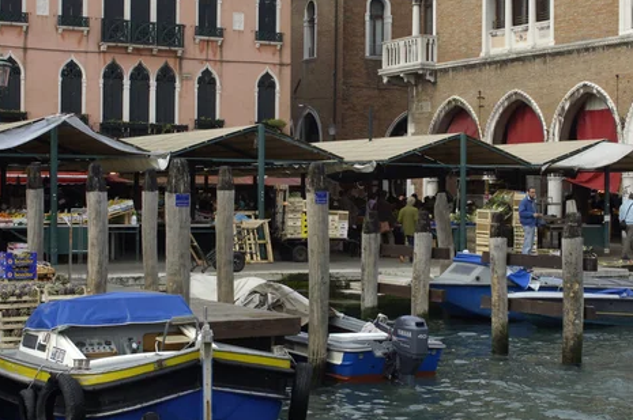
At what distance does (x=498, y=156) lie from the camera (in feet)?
77.9

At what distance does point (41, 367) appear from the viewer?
10.8m

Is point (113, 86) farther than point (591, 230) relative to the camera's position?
Yes

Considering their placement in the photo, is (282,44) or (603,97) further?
(282,44)

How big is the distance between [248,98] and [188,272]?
21103mm

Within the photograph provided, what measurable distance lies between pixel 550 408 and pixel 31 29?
22269 millimetres

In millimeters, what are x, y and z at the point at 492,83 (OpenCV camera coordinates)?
(4371, -3151, 31281)

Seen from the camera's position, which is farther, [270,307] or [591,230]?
[591,230]

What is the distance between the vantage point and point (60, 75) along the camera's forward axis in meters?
32.5

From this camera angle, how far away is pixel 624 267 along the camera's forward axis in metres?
22.5

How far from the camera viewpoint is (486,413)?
1293 cm

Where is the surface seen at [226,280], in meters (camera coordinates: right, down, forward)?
(-1.09, 0.86, 15.31)

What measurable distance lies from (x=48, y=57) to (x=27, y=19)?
3.61 feet

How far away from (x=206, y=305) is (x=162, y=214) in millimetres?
9595

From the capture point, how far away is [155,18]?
110ft

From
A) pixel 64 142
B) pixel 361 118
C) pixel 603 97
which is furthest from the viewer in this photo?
pixel 361 118

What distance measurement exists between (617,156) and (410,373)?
10416 mm

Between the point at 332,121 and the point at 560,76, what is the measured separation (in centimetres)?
1114

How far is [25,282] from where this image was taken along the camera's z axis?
519 inches

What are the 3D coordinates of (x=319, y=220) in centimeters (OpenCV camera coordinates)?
(3, 12, 1416)

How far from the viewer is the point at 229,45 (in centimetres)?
3458

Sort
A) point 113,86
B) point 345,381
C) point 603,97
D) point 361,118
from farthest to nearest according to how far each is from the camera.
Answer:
point 361,118
point 113,86
point 603,97
point 345,381

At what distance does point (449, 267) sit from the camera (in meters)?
20.0
